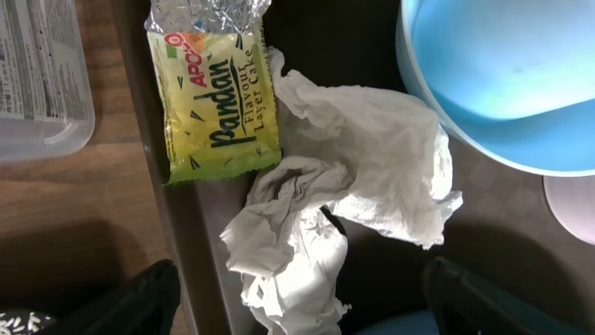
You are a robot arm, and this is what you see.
**Which way would a fan aimed from the white tissue located at (368, 128) at the yellow-green wrapper located at (211, 66) push the air, left or right as seen by the camera?**
left

**A scanner reads this picture one horizontal line at a time, beginning with the bottom line. Which of the white tissue located at (368, 128) or the yellow-green wrapper located at (211, 66) does it reach first?**
the white tissue

**In this photo, which way should my eyes move to go from the white tissue located at (368, 128) to the yellow-green wrapper located at (211, 66), right or left?**
left

